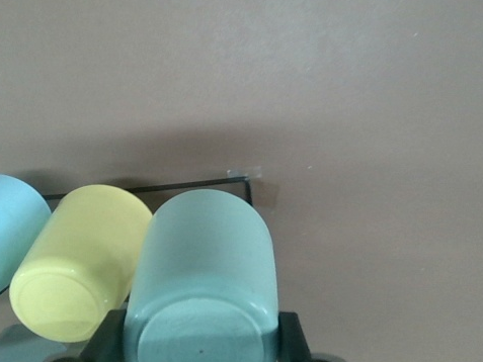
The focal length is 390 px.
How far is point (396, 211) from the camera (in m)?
0.36
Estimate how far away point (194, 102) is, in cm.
33.2
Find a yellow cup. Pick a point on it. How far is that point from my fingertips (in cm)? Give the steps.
Where the fingertips would meet: pixel (205, 331), depth ≈ 16.4 cm
Yellow cup: pixel (74, 275), depth ≈ 20.3 cm
Forward = object depth − fingertip depth = 20.3 − 16.4 = 3.9 cm
Right of the fingertips ≈ -7.1 cm
Down from the fingertips ≈ -1.4 cm
Straight-line distance = √(forward² + right² + down²) = √(3.9² + (-7.1)² + (-1.4)²) = 8.2 cm
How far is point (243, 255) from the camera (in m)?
0.15
